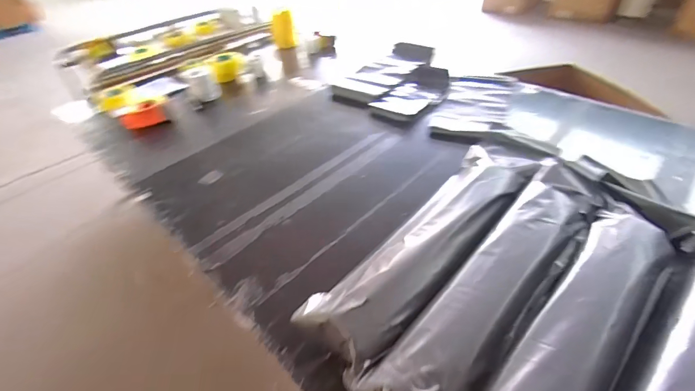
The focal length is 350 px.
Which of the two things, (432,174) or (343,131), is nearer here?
(432,174)

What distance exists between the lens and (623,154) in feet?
3.381

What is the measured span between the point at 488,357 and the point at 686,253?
49.8 centimetres

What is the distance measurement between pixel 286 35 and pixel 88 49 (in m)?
1.115

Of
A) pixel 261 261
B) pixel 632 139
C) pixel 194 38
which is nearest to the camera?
pixel 261 261

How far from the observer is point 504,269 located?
0.579 m

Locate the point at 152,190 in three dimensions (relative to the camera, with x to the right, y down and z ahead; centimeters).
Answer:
(-53.0, -1.4, 95.6)

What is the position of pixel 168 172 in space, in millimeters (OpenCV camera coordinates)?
(-505, -65, 991)

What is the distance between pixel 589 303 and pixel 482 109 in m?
0.831

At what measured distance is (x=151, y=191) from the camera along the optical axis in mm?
953

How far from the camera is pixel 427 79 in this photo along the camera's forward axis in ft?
4.497

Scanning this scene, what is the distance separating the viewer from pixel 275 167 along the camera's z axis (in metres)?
1.009

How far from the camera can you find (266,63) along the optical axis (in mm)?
1963

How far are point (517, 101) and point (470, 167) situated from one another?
1.858 ft

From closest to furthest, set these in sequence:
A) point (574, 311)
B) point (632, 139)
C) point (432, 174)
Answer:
point (574, 311)
point (432, 174)
point (632, 139)

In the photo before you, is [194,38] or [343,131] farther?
[194,38]

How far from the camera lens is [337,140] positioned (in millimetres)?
1064

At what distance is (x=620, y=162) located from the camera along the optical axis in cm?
98.8

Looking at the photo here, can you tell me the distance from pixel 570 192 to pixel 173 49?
73.06 inches

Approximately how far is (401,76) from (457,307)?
108.1 cm

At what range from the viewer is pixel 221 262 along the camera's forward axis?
742 millimetres

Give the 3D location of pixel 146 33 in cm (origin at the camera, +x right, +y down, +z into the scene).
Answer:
(-122.2, -98.1, 213.1)

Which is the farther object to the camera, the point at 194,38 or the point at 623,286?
the point at 194,38
